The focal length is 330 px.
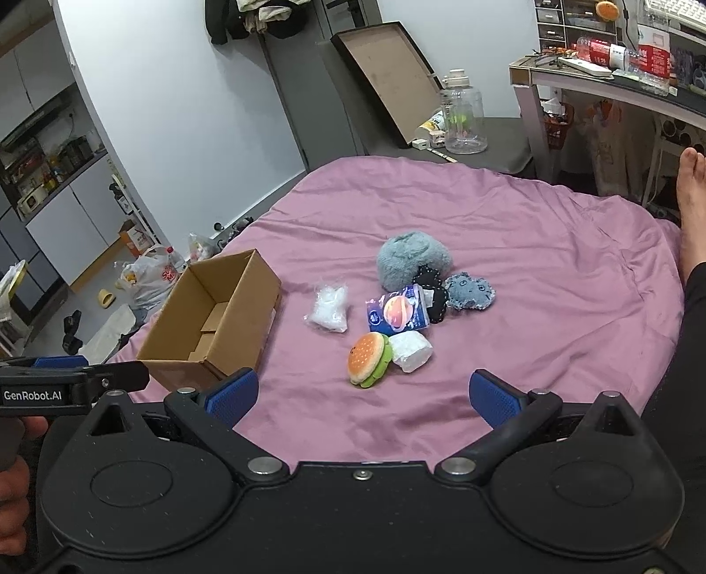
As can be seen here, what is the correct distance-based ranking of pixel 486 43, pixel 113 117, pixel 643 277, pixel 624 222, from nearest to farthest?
pixel 643 277 < pixel 624 222 < pixel 486 43 < pixel 113 117

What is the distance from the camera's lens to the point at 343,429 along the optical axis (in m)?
0.334

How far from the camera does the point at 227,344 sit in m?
0.375

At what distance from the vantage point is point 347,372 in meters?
0.388

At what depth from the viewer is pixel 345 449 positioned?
0.317m

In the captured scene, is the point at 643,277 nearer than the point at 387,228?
Yes

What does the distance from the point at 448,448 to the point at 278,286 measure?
1.127 ft

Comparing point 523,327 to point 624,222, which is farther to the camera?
point 624,222

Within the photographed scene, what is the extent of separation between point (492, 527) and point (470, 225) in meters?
0.532

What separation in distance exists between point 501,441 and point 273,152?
1.905 meters

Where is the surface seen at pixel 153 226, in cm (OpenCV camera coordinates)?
(-105.1, -32.8, 139.1)

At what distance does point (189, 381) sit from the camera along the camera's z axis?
38.0cm

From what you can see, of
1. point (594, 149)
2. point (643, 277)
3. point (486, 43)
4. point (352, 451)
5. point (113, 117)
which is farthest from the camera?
point (113, 117)

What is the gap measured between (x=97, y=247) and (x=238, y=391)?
2802 mm

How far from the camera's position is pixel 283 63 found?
1382 mm

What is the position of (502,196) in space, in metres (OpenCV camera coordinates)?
(0.250, -0.171, 0.539)

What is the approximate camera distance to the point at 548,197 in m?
0.508

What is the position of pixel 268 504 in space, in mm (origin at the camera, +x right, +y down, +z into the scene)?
(-16, 36, 46)

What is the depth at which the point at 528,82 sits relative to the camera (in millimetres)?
464

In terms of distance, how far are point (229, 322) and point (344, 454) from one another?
0.692 feet

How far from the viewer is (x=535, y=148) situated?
2.250 feet

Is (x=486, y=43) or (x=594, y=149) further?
(x=486, y=43)

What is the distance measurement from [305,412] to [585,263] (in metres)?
0.440
